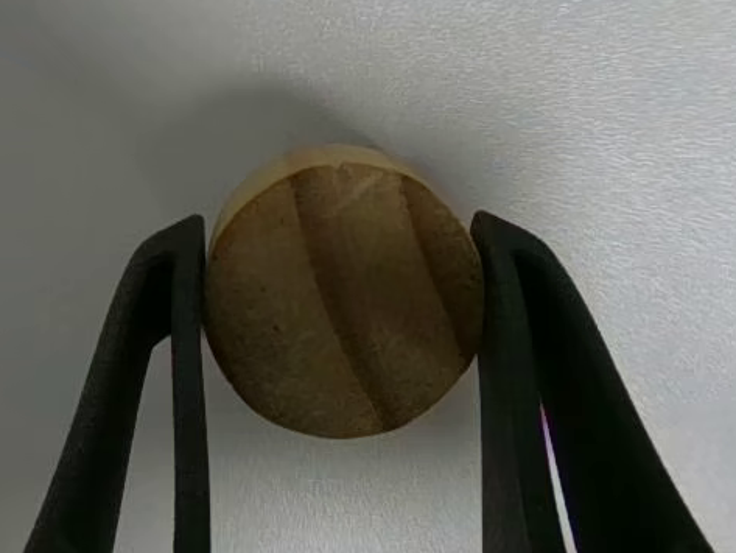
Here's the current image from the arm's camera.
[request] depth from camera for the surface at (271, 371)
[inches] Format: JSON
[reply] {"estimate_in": 4.6}
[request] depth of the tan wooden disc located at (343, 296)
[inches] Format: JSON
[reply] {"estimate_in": 4.6}
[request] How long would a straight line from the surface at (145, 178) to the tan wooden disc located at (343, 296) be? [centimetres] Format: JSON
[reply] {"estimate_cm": 4.9}
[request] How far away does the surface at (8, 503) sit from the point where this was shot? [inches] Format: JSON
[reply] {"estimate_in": 6.2}
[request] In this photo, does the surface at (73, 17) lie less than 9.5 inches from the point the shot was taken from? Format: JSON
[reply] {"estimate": true}
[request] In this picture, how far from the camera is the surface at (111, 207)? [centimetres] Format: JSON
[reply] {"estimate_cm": 15.1}
